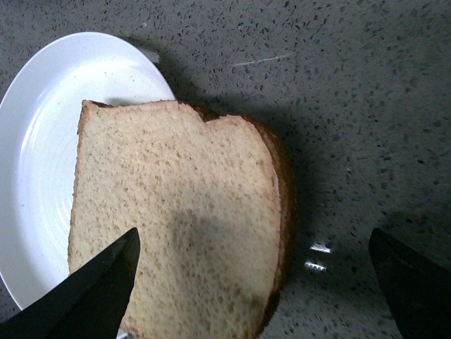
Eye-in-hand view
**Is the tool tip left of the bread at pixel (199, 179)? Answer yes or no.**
no

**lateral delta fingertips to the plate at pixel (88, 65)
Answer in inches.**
left by 3.8 inches

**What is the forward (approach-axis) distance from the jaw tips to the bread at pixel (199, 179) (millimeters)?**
17 millimeters

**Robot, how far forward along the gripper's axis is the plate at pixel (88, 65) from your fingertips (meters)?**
0.112 meters

